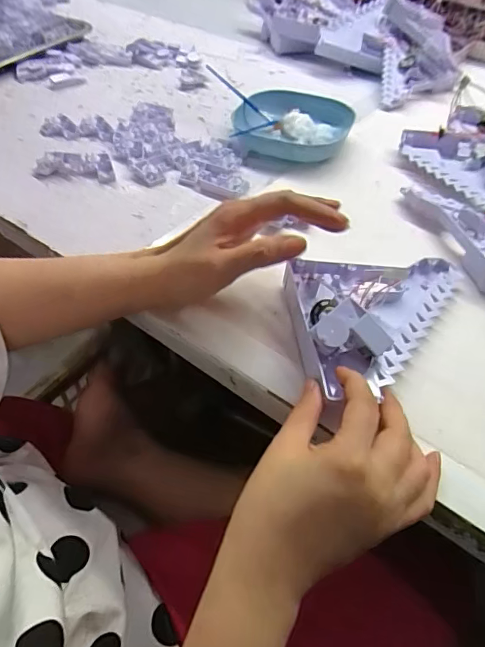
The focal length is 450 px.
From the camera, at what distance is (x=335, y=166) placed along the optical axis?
1.750ft

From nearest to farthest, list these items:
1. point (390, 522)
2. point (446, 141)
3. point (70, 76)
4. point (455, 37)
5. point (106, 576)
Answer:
point (390, 522), point (106, 576), point (446, 141), point (70, 76), point (455, 37)

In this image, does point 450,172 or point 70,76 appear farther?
point 70,76

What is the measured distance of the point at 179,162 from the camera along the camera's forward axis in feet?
1.678

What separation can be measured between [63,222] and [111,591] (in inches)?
12.88

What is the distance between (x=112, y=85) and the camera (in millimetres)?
666

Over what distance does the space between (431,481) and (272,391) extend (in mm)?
116

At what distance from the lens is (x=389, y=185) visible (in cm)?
50.8

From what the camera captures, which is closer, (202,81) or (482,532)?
(482,532)

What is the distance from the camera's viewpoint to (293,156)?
52.4cm

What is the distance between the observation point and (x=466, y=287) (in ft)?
1.315

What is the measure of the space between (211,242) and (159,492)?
1.010 feet

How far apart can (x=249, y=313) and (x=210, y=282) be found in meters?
0.067

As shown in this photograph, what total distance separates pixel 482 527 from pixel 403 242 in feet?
0.902

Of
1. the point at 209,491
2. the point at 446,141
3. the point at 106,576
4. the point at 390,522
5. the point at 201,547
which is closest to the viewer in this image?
the point at 390,522

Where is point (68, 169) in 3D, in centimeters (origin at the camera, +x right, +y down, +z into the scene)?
(-19.1, -16.9, 49.7)

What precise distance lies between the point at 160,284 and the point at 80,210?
191 millimetres

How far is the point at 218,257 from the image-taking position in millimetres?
305

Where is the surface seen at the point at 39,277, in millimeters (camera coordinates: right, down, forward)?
(-156, -35, 347)

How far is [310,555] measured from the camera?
23.5cm

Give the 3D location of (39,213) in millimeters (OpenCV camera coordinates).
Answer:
(-202, -110, 451)

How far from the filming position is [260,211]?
30.6 centimetres

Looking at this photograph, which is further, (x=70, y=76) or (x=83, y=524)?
(x=70, y=76)
